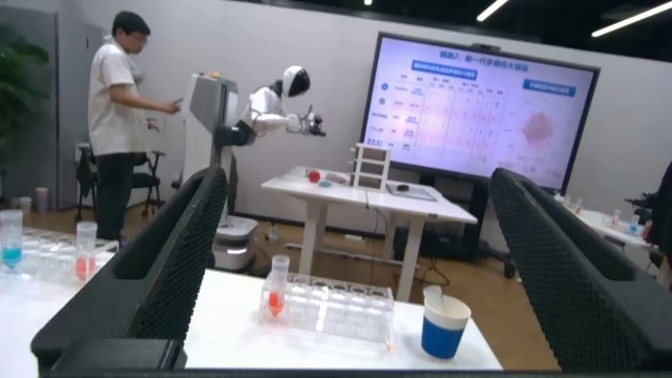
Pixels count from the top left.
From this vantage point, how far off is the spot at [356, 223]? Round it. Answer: 374 centimeters.
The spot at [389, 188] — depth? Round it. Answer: 237 centimeters.
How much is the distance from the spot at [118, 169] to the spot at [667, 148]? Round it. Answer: 468 centimeters.
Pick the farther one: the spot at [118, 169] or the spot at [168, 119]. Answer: The spot at [168, 119].
